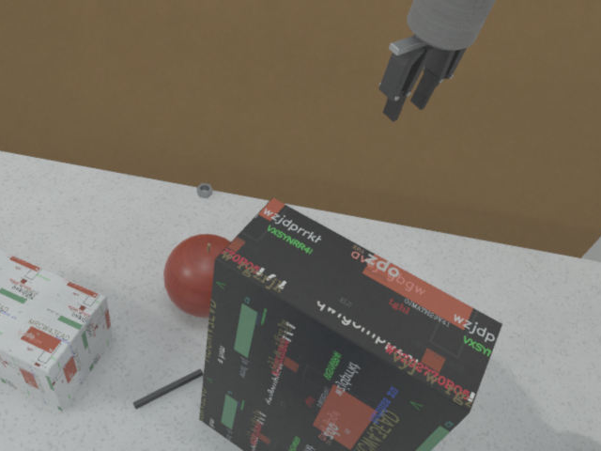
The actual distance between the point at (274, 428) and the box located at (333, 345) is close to 14 cm.
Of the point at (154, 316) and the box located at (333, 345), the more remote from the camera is the point at (154, 316).
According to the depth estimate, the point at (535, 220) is 111 cm from the camera.
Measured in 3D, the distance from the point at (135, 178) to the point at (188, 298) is 21 cm.
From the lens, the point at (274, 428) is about 39 cm away.
